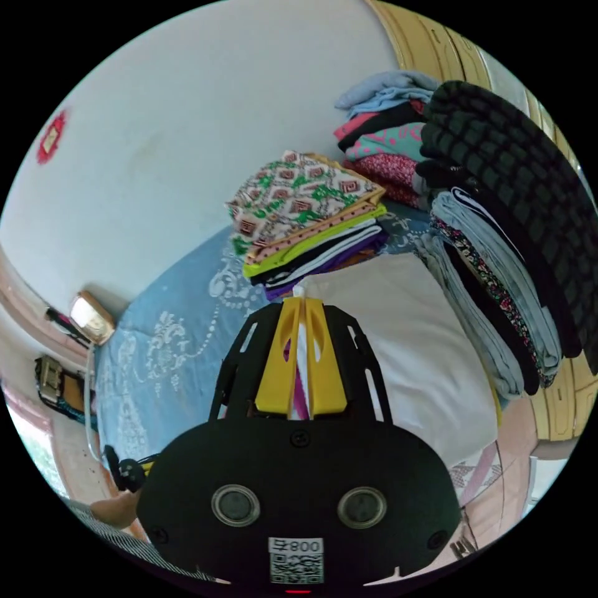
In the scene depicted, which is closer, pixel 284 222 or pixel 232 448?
pixel 232 448

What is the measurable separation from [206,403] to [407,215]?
3.128 feet

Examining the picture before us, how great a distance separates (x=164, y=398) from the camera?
50.8cm

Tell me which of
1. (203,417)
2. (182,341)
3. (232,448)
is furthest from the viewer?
(182,341)

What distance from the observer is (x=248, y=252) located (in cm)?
36.8

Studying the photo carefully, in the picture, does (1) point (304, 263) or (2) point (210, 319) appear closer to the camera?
(1) point (304, 263)

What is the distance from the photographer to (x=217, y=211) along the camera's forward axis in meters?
0.788

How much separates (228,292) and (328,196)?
0.482 meters

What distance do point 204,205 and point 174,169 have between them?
252 millimetres

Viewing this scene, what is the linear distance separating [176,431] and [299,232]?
0.766 metres

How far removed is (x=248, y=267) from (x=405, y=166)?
640 mm

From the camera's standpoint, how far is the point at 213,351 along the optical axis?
53.4cm

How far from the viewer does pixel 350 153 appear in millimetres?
581

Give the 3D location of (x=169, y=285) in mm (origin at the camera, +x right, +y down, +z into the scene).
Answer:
(-732, -105, 811)

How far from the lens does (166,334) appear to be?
0.654 metres

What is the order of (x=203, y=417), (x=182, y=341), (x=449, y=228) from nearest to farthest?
(x=449, y=228)
(x=203, y=417)
(x=182, y=341)

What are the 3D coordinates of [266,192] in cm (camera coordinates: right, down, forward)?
(-11.1, -35.8, 48.9)

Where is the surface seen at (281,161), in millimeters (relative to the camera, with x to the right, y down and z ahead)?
(-70, -529, 520)

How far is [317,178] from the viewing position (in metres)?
0.434

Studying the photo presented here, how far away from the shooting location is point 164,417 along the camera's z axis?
470 mm

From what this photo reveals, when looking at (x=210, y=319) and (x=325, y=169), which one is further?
(x=210, y=319)

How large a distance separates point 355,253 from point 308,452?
462mm

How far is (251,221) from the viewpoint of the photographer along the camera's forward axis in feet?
1.202
